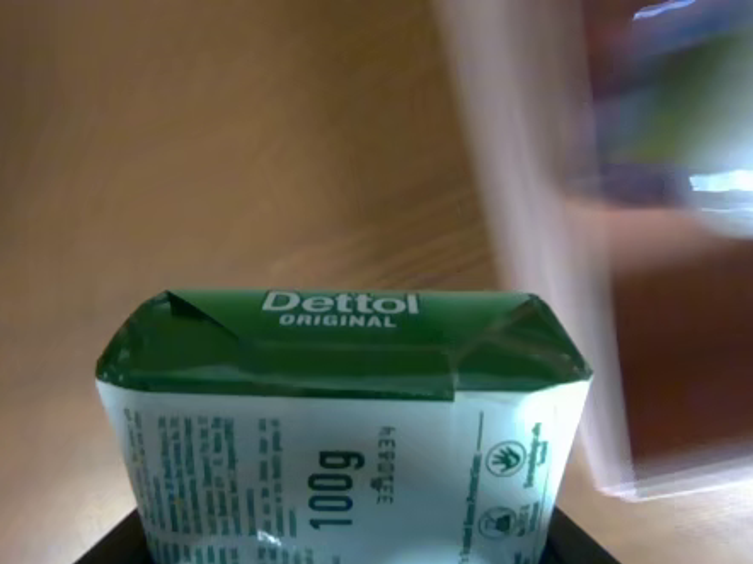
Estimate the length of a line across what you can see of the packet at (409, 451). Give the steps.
True span: about 4.9 cm
Edge pixels: (123, 451), (568, 451)
Span in pixels = 568 - 123 = 445 px
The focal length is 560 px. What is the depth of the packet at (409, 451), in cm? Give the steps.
Distance = focal length * true span / span in pixels = 560 * 4.9 / 445 = 6.2 cm
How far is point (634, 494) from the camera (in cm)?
27.9
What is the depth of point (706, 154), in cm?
22.8
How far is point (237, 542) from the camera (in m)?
0.066
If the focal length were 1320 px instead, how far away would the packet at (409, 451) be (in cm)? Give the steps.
Distance = focal length * true span / span in pixels = 1320 * 4.9 / 445 = 14.5 cm
